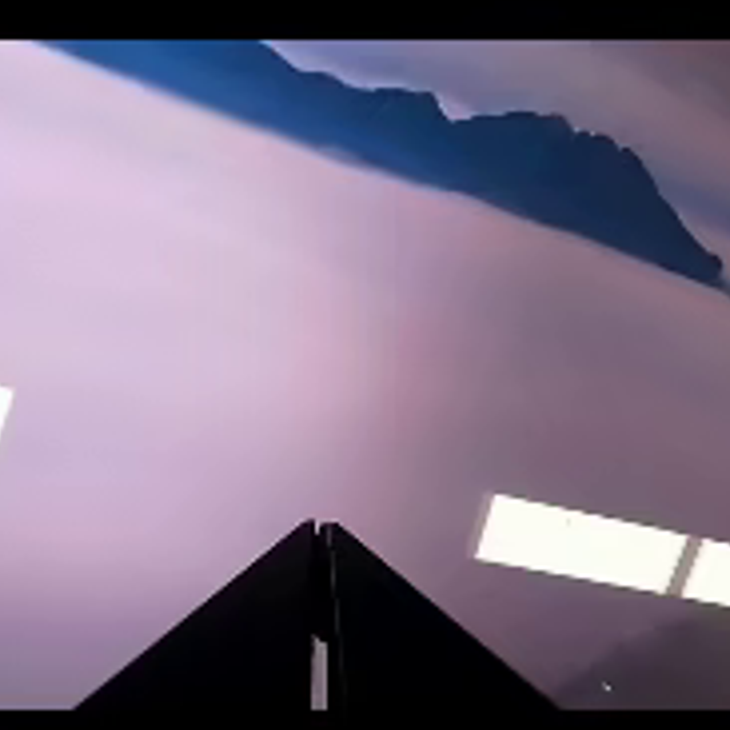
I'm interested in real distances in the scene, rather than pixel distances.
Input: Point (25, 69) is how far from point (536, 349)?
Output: 10.3 inches
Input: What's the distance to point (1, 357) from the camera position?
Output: 14.7 inches
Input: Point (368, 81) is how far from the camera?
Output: 16.3 inches
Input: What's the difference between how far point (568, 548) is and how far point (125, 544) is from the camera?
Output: 3.7 inches
